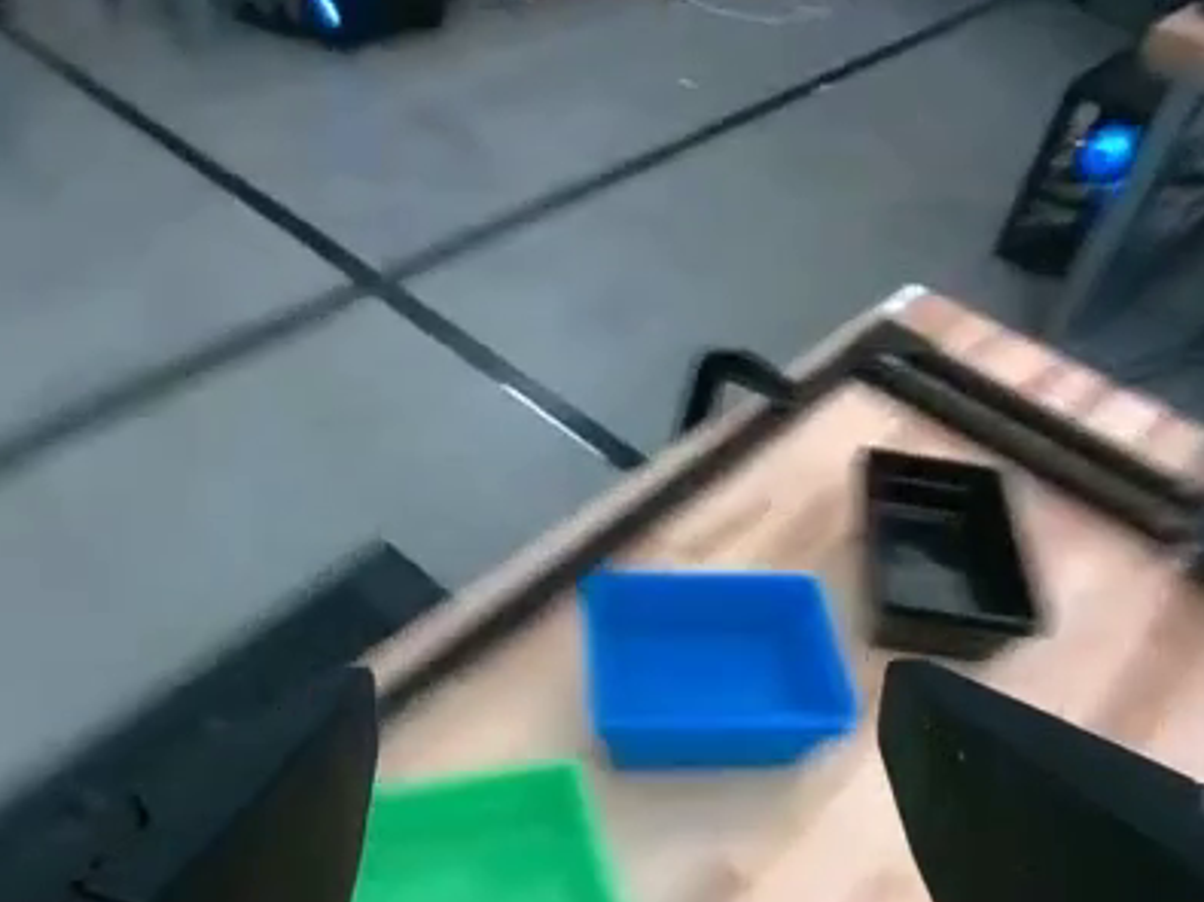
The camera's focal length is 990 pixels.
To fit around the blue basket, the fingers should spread 161 mm.
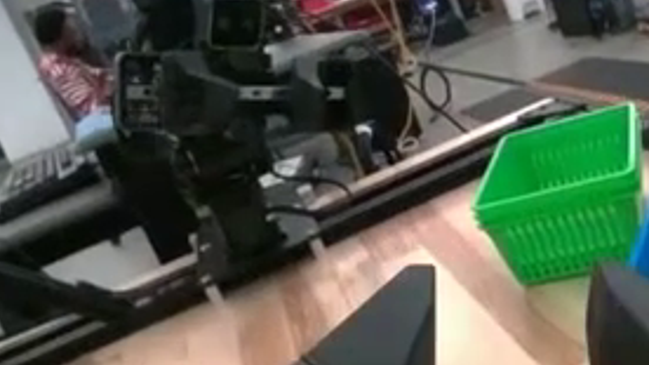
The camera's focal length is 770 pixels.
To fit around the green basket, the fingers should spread 111 mm.
